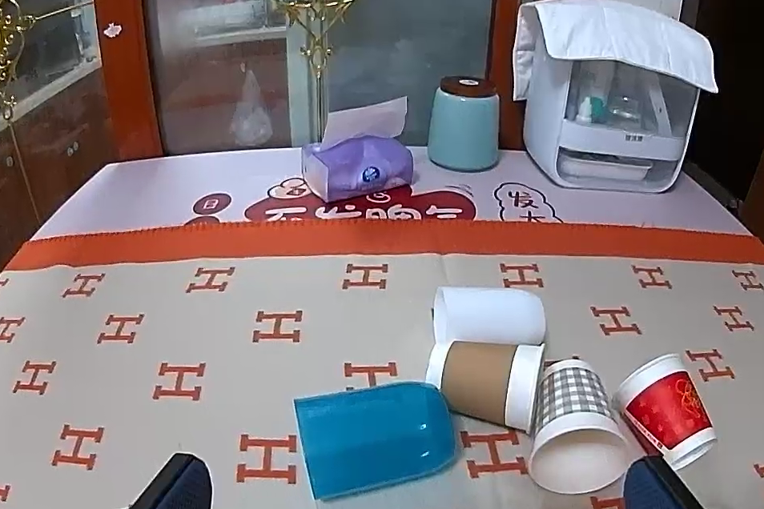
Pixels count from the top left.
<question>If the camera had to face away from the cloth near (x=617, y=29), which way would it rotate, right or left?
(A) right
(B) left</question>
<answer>B</answer>
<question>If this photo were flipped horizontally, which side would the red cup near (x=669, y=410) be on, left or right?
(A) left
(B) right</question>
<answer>A</answer>
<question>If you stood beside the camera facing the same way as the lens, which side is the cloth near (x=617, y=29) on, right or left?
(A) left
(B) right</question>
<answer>B</answer>
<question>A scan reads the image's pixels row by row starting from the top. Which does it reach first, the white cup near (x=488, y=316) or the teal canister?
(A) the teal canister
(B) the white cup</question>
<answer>A</answer>
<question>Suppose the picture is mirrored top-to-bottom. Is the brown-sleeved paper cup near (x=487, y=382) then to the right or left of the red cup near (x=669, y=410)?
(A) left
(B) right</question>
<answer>A</answer>
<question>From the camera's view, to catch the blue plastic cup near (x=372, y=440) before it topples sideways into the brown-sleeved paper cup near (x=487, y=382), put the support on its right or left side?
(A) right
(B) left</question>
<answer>A</answer>
